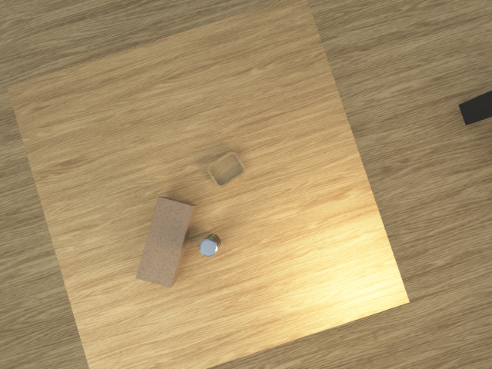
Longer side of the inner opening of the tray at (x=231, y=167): 0.10 m
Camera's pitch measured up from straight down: 3 degrees
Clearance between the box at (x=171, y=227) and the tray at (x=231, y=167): 0.09 m
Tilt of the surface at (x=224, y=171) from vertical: 90 degrees
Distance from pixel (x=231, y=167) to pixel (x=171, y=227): 0.28 m
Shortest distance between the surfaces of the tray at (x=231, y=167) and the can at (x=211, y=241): 0.16 m
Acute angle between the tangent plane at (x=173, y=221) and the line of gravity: 90 degrees
